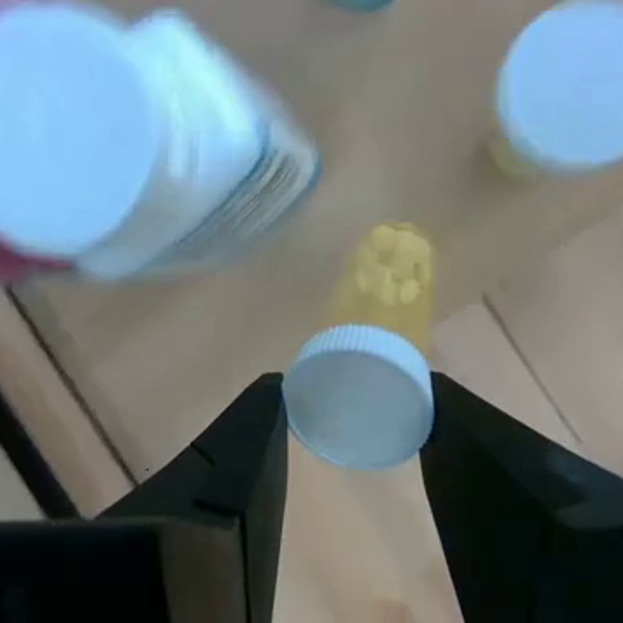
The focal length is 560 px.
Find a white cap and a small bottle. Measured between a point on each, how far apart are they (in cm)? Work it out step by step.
White cap: at (359, 398), depth ≈ 9.1 cm
Small bottle: at (132, 156), depth ≈ 8.6 cm
Gap in the image plane ≈ 5.2 cm
Depth gap = 9.1 - 8.6 = 0.5 cm
Distance = sqrt(gap in the image plane^2 + depth gap^2) = sqrt(5.2^2 + 0.5^2) = 5.2 cm
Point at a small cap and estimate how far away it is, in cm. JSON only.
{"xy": [589, 71], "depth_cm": 8.7}
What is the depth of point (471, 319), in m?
0.294
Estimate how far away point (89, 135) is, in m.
0.086
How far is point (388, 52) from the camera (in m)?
0.152
